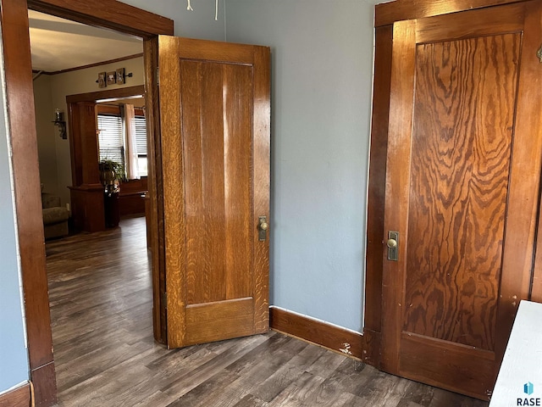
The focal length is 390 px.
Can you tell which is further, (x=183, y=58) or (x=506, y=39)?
(x=183, y=58)

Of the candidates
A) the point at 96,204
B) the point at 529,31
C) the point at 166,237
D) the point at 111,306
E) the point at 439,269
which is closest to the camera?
the point at 529,31

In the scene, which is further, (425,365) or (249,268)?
(249,268)

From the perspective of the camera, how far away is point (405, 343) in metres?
2.30

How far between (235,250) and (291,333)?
0.75 m

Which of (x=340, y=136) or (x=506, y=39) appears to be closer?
(x=506, y=39)

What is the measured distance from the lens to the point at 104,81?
18.6ft

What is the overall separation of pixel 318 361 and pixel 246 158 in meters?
1.43

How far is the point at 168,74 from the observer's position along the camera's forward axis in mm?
2410

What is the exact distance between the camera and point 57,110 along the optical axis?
21.7ft

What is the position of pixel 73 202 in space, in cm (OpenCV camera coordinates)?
(-340, -2, 662)

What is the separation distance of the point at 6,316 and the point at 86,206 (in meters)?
4.88

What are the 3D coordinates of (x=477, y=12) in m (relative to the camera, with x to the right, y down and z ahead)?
(1.03, -0.95, 1.92)

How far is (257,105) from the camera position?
2.63 metres

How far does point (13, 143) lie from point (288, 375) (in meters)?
1.96

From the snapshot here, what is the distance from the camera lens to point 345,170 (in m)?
2.47

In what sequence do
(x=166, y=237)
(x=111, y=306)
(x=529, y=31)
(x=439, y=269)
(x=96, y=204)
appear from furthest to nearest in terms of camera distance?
(x=96, y=204) → (x=111, y=306) → (x=166, y=237) → (x=439, y=269) → (x=529, y=31)

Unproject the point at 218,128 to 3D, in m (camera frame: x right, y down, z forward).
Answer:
(-0.35, -0.50, 2.58)

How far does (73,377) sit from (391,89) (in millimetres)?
2548

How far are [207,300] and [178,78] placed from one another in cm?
150

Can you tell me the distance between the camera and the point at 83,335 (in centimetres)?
290

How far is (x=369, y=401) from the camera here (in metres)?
2.11

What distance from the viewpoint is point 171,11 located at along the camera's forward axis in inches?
99.1
